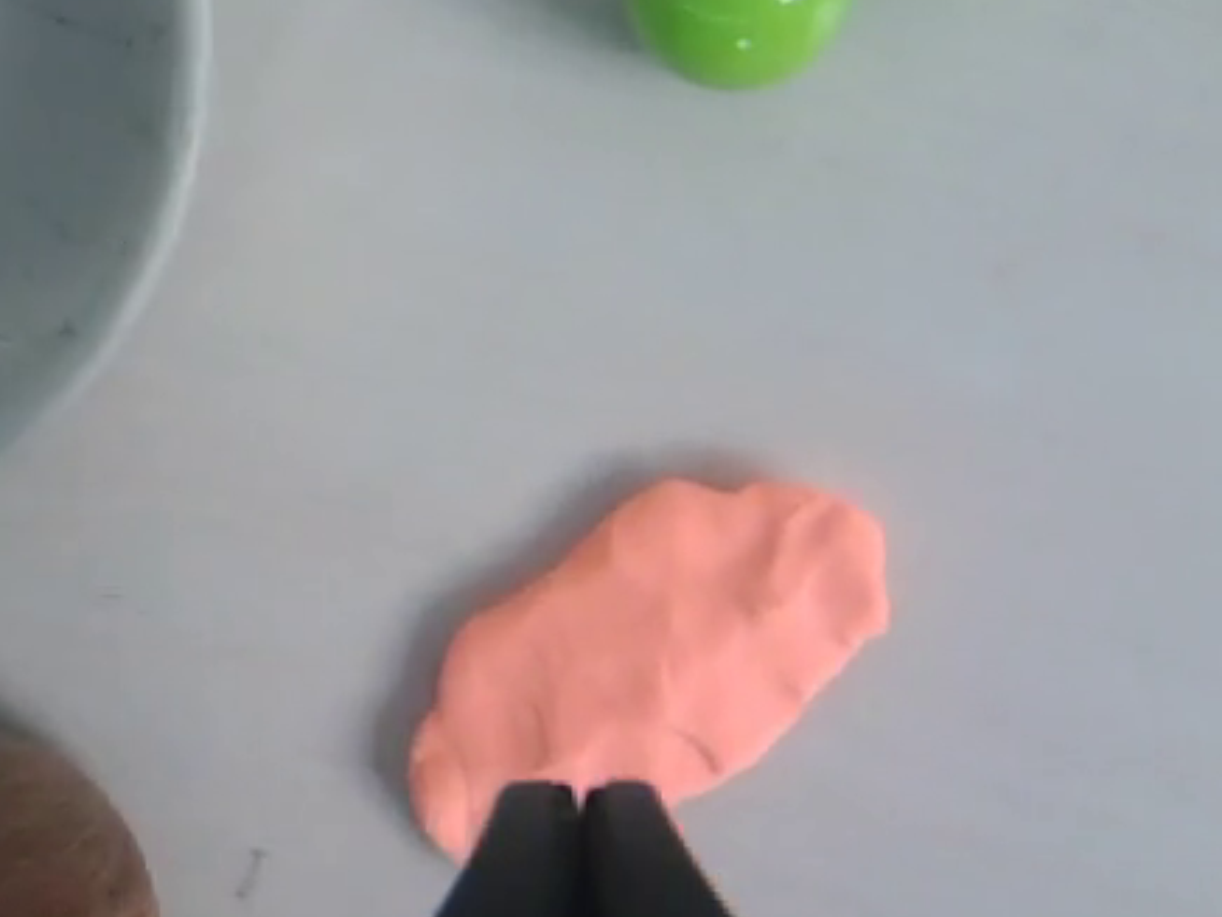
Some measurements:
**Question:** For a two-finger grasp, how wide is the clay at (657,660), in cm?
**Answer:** 4.3 cm.

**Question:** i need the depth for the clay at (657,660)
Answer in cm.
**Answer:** 21.0 cm.

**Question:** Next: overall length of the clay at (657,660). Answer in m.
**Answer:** 0.086 m.

